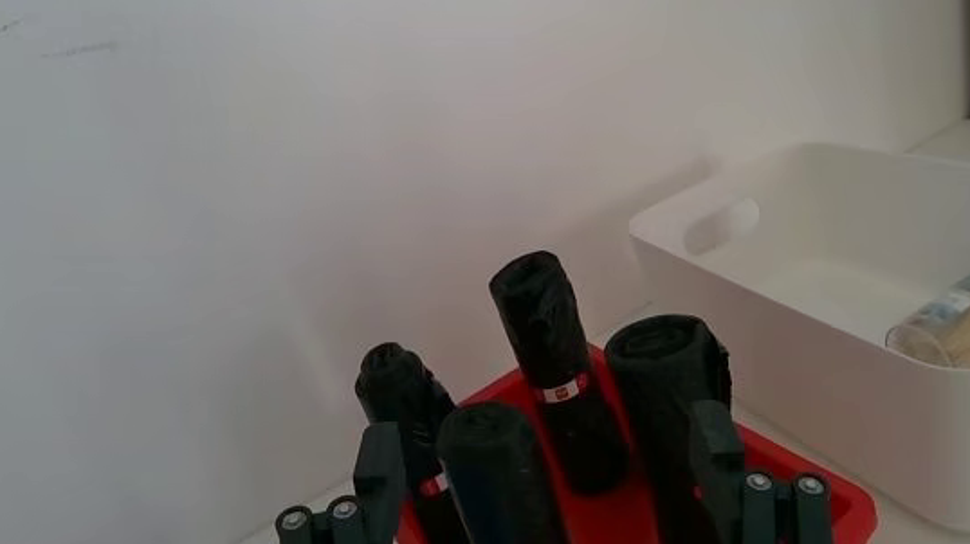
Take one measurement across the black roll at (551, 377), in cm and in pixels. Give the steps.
True size ≈ 3.9 cm
Edge pixels: (530, 386), (591, 362)
Size in the image = √((591 − 530)² + (386 − 362)²) = 66 px
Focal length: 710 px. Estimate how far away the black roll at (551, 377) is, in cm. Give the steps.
Distance from the camera = focal length × true size / size in the image = 710 × 3.9 / 66 = 42.0 cm
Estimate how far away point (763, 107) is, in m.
0.691
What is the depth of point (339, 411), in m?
0.539
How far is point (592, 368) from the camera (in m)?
0.434
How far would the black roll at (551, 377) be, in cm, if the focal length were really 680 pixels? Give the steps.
Distance from the camera = focal length × true size / size in the image = 680 × 3.9 / 66 = 40.2 cm
